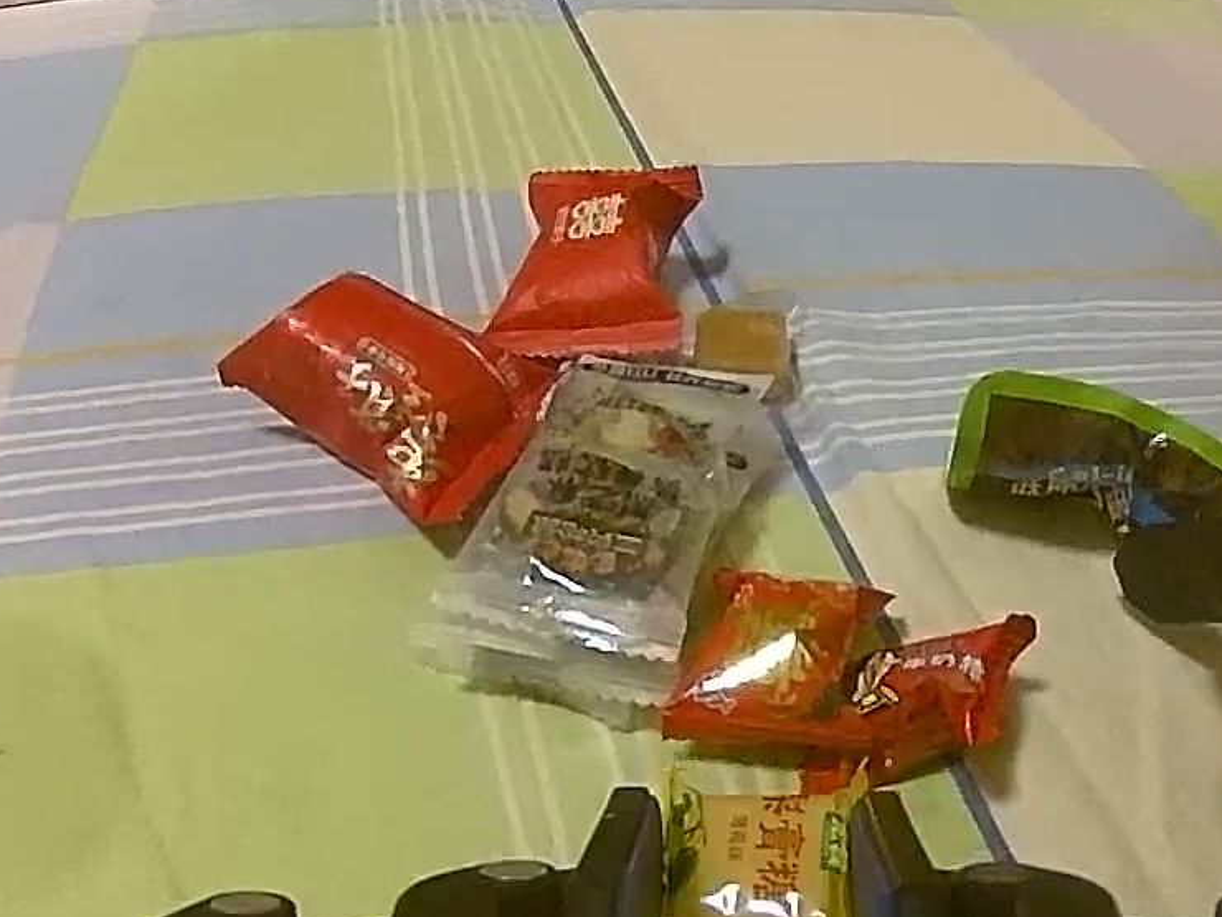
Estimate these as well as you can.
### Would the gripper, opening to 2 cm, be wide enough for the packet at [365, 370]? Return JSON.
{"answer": false}

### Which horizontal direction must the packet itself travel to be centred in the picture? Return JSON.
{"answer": "right"}

